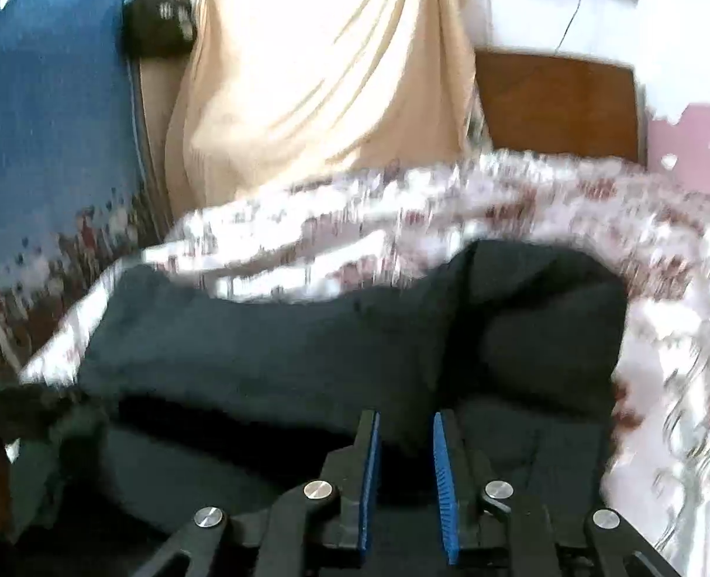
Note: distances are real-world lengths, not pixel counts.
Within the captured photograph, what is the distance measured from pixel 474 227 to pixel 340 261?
9.65 inches

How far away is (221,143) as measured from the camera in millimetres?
1132

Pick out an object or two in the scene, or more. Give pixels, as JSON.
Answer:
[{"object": "jacket", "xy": [283, 355]}, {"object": "blue panel", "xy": [37, 138]}]

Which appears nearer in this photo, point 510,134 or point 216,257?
point 216,257

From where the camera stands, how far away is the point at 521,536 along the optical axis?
5.2 centimetres

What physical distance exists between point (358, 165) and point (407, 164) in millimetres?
229

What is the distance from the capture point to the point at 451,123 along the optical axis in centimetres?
131.1

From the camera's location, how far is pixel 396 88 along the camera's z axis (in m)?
1.08

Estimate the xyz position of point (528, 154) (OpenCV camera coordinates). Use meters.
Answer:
(0.619, -0.514, 1.166)

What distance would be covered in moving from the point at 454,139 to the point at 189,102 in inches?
41.68

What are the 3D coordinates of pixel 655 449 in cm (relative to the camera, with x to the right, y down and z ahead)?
(22.2, 11.5, 18.1)

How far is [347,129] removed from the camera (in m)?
1.09

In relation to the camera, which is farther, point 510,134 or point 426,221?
point 510,134

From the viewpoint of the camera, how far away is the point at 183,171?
1.24 meters

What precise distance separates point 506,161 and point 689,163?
706 millimetres

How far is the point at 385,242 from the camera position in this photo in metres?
0.58

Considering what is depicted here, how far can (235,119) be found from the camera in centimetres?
114.6

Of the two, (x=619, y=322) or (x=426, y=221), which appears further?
(x=426, y=221)
